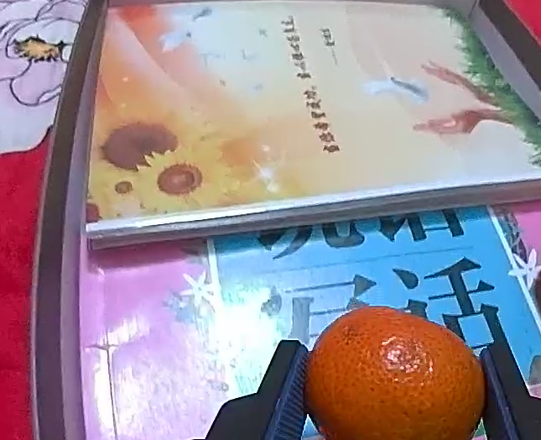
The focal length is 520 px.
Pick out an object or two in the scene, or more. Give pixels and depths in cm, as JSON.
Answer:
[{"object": "sunflower book", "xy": [309, 118], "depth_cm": 21.1}, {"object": "grey tray", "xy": [68, 118], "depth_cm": 18.4}, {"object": "orange mandarin", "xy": [395, 389], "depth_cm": 9.7}]

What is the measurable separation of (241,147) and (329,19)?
0.105 metres

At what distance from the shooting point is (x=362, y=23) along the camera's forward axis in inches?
10.15

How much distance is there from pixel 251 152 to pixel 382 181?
5.1cm

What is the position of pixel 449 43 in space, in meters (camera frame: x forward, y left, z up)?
(0.259, -0.094, 0.098)

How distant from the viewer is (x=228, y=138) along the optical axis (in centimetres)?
20.0

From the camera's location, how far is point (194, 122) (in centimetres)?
20.4

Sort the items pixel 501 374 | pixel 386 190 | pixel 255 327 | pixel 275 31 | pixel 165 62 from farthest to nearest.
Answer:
pixel 275 31 → pixel 165 62 → pixel 386 190 → pixel 255 327 → pixel 501 374

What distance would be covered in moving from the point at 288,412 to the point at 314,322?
7.0 cm

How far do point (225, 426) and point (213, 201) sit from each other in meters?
0.099

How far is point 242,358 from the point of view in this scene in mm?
159

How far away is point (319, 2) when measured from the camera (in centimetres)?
26.6

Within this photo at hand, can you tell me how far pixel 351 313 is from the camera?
0.114m

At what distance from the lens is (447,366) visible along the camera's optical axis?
9.9cm

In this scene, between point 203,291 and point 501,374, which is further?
point 203,291

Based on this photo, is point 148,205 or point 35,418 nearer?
point 35,418

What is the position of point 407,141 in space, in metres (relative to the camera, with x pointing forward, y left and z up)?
(0.206, -0.056, 0.032)

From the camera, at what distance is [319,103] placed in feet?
0.714
